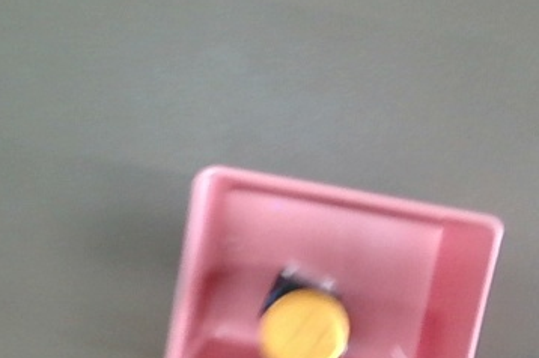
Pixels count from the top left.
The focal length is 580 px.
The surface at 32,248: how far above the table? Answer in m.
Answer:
0.000
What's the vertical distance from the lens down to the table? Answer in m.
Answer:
0.339
